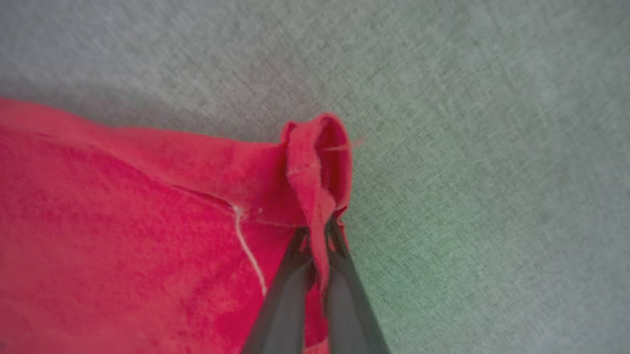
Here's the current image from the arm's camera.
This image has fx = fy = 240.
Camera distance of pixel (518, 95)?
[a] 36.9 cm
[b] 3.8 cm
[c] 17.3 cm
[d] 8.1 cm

d

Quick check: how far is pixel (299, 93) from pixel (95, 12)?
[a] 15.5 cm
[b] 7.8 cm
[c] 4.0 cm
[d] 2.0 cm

b

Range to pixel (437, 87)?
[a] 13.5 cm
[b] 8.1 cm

b

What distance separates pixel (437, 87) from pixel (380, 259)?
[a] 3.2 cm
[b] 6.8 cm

b

